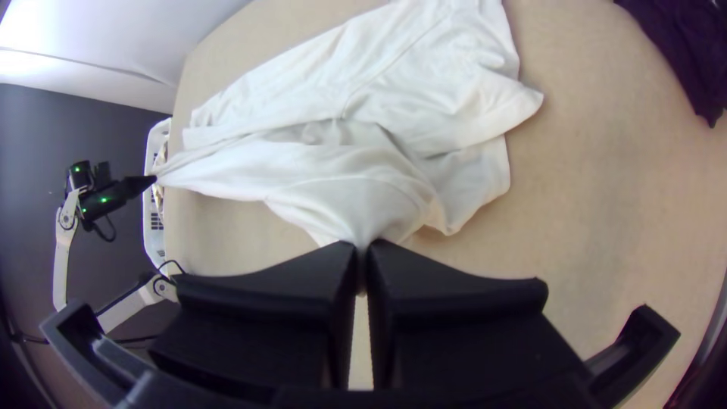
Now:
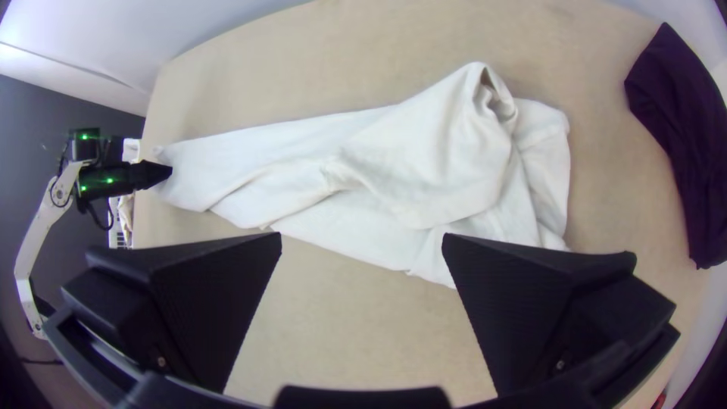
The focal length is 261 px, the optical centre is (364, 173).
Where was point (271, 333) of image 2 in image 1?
[271, 236]
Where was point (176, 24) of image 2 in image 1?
[198, 10]
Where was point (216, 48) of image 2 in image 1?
[233, 22]
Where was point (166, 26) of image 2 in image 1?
[190, 13]
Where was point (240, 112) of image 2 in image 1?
[253, 57]
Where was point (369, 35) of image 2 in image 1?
out of view
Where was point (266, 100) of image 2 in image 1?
[273, 41]
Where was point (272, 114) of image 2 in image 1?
[276, 49]
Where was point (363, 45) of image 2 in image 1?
out of view
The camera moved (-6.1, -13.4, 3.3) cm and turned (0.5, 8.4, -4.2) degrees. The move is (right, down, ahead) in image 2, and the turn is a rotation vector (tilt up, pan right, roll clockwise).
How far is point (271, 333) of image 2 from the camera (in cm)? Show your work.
Same point in image 1: (271, 236)
Lens distortion: too large to triangulate
Estimated depth ~ 28.3 cm
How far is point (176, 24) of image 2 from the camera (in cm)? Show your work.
Same point in image 1: (198, 10)
Lens distortion: too large to triangulate
Estimated depth ~ 37.5 cm
